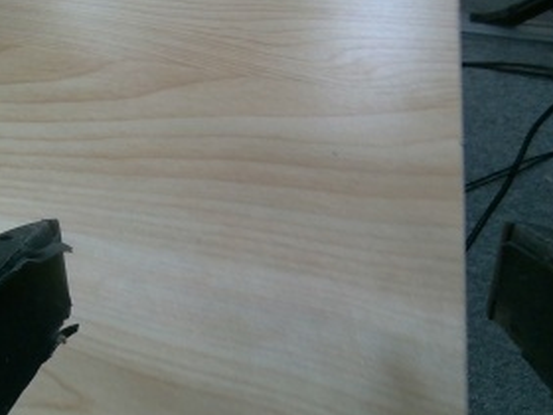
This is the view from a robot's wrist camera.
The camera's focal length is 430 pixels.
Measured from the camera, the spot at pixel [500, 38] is 115.5 cm away.
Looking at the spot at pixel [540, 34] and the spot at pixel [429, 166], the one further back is the spot at pixel [540, 34].
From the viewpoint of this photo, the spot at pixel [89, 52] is 18.6 cm away.
